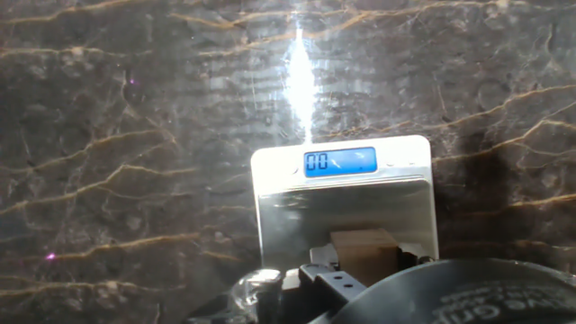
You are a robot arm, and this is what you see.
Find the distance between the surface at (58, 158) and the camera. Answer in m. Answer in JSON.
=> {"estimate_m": 0.25}
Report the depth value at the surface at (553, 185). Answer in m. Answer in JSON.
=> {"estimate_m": 0.25}
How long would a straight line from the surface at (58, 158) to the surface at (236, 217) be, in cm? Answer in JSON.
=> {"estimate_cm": 12}
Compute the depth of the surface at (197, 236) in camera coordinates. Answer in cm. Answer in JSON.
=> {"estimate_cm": 26}
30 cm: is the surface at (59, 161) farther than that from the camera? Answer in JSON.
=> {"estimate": false}
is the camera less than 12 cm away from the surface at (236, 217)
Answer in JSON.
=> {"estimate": false}
